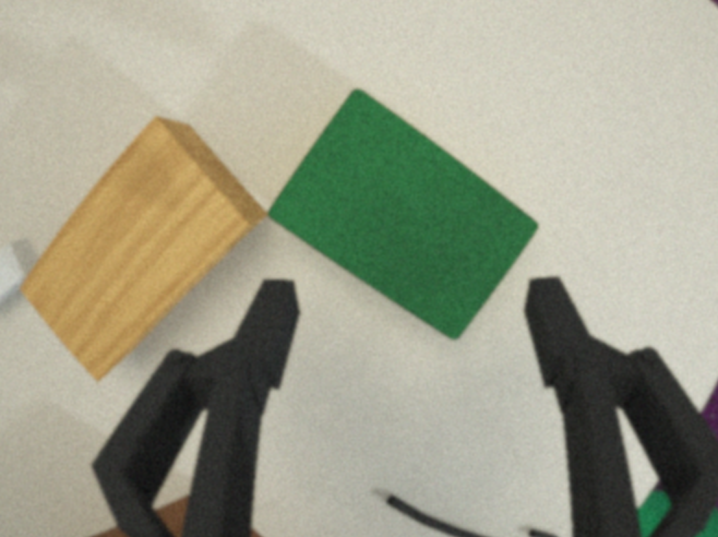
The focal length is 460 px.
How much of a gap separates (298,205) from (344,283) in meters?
0.049

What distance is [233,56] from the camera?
0.176 meters

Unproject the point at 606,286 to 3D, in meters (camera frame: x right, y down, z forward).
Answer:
(0.121, 0.011, 0.202)

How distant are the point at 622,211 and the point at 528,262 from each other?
0.184ft

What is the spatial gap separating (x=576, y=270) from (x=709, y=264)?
91 mm

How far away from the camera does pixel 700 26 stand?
173mm

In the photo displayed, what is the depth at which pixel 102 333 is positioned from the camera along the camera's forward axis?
0.162m

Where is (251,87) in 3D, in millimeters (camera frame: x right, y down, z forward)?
(-46, -76, 179)

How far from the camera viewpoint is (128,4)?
0.552 ft

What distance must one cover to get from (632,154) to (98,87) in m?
0.256

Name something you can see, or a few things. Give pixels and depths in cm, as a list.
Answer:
- sponge [403, 214]: 16.3 cm
- block [139, 244]: 15.4 cm

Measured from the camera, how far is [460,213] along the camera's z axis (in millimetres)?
163

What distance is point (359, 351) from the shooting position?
0.674ft

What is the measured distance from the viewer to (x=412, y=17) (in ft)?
0.570

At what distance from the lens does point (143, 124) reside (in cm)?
18.1
